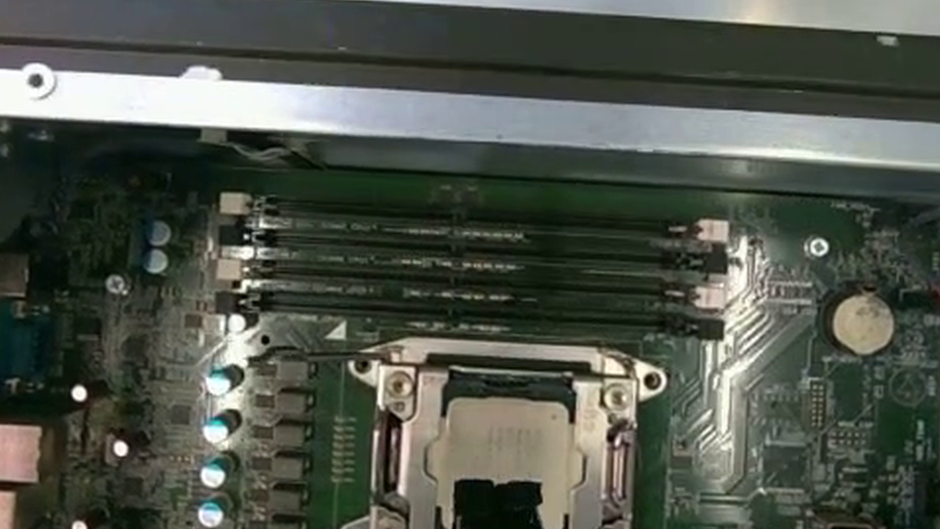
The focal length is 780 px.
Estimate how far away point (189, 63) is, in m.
0.107
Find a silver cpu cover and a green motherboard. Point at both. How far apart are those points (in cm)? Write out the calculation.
Silver cpu cover: at (502, 411), depth ≈ 24.5 cm
Green motherboard: at (783, 321), depth ≈ 25.4 cm
Difference in the image plane ≈ 9.7 cm
Depth difference = 25.4 - 24.5 = 0.9 cm
Total distance = √(difference in the image plane² + depth difference²) = √(9.7² + 0.9²) = 9.7 cm
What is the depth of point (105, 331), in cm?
25.4
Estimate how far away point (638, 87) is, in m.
0.107
